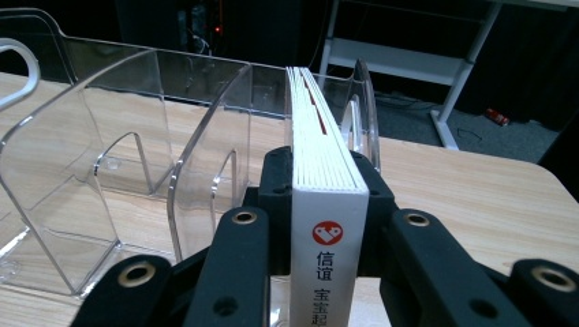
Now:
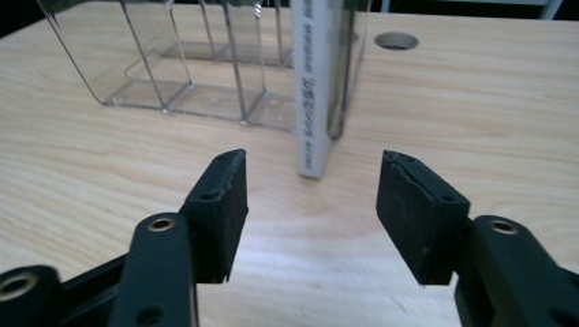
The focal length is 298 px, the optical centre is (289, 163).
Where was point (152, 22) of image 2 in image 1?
[66, 201]
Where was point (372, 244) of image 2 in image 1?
out of view
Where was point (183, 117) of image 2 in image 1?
hidden
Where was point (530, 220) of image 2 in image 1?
out of view
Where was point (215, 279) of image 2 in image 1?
on the gripper
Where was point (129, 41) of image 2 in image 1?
[31, 185]
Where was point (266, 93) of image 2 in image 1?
hidden
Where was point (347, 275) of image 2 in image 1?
out of view
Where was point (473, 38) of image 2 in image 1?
[424, 174]
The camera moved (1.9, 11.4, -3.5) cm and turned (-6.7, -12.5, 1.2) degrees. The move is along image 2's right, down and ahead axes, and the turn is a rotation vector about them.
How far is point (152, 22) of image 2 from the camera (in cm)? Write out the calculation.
Match in image 1: (66, 201)
Lens distortion: small
Corrected for the turn = (66, 201) rotated by (6.7, 12.5, -1.2) degrees = (156, 167)
Shift in y = 167 - 22 = 145 px
Pixels from centre = 167 - 163 = 4 px
Depth = (focal length × move down - pixels from centre × move ahead) / shift = (298 × 11.4 - 4 × (-3.5)) / 145 = (3397.2 - (-14)) / 145 = 3411.2 / 145 = 23.5 cm
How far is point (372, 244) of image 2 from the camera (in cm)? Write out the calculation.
Match in image 1: out of view, so can't triangulate
Depth by eye ≈ 17.0 cm
